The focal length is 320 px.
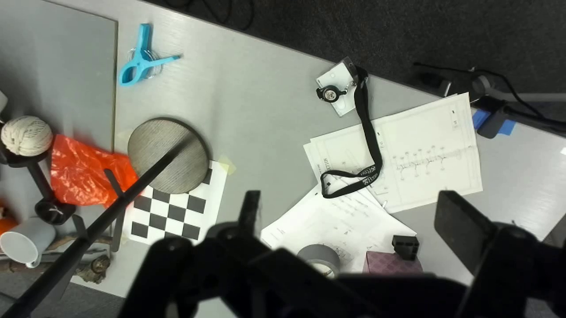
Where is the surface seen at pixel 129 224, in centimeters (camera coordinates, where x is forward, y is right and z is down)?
(76.8, -36.5, 15.4)

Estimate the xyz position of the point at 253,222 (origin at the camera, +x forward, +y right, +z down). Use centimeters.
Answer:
(12.7, -1.2, 2.5)

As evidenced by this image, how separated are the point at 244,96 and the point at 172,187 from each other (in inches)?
10.03

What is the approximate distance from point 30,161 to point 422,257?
0.829 m

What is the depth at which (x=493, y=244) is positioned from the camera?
0.103m

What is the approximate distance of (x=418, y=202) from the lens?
65.2 cm

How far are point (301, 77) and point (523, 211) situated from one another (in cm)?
51.0

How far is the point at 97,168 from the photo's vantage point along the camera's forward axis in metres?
0.675

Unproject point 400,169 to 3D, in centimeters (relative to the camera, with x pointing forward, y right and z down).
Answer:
(62.9, 22.5, 2.0)

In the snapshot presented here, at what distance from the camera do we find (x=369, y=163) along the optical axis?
0.633 metres

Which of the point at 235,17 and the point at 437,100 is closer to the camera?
the point at 437,100

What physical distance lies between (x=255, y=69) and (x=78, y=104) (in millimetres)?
364

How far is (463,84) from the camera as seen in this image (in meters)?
1.245

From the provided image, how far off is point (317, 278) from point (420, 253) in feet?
2.299

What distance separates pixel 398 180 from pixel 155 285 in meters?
0.607

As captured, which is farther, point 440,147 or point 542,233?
point 542,233

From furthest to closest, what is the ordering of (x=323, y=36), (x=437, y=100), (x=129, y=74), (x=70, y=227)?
(x=323, y=36) → (x=70, y=227) → (x=129, y=74) → (x=437, y=100)

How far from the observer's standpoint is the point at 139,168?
676mm

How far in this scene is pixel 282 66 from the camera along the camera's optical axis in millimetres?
583

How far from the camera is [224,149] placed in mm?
659

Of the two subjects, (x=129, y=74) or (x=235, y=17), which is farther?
(x=235, y=17)

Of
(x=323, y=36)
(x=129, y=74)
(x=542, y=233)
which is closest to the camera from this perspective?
(x=129, y=74)

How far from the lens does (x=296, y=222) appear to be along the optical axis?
28.03 inches
